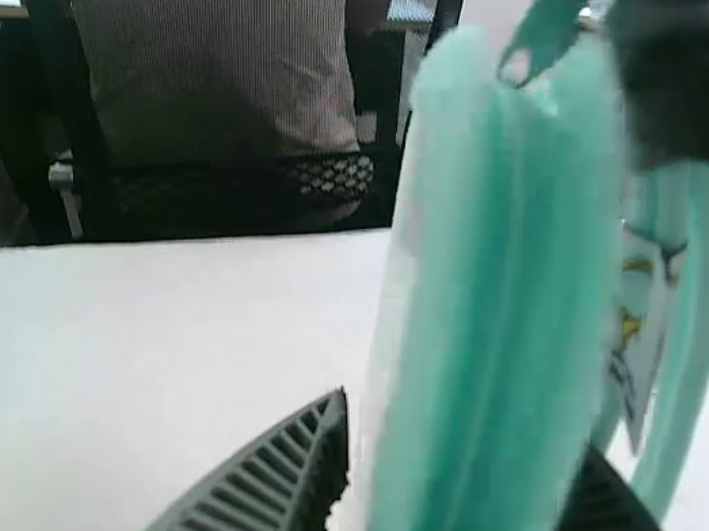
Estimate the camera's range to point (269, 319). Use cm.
~39.0cm
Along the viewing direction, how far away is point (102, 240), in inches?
~28.9in
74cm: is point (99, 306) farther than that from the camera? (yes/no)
No
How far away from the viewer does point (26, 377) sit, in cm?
~33.7cm
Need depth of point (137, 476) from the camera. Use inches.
~11.3in
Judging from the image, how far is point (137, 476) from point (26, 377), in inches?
~3.9in
